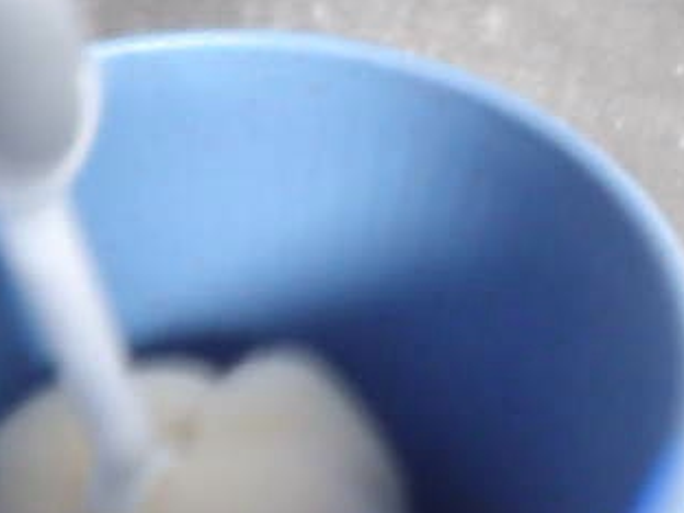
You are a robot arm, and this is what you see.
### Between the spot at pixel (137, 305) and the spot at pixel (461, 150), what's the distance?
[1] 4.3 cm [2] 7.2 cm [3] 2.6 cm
[1]

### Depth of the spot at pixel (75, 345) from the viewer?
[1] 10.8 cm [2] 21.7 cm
[1]

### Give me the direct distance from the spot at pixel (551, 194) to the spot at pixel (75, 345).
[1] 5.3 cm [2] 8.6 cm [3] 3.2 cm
[1]

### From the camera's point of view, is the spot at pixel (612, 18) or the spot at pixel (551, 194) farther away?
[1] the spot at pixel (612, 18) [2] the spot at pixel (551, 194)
[1]

